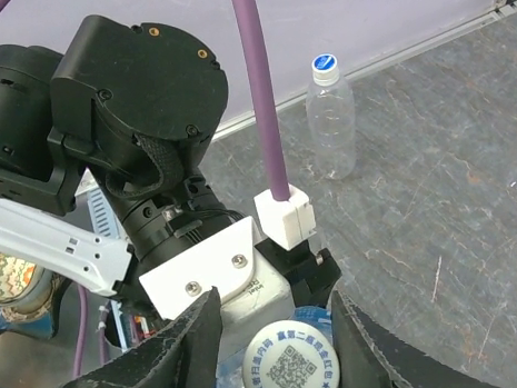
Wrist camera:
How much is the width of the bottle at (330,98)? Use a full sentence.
The real width of the bottle at (330,98) is roughly 6.0 centimetres.
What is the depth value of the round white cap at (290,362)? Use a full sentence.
The range from the camera to the round white cap at (290,362) is 13.0 centimetres.
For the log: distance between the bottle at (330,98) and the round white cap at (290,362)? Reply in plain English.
Straight-line distance, the bottle at (330,98) to the round white cap at (290,362): 46.4 centimetres.
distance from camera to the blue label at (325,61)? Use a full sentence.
The camera depth at the blue label at (325,61) is 50.6 centimetres.
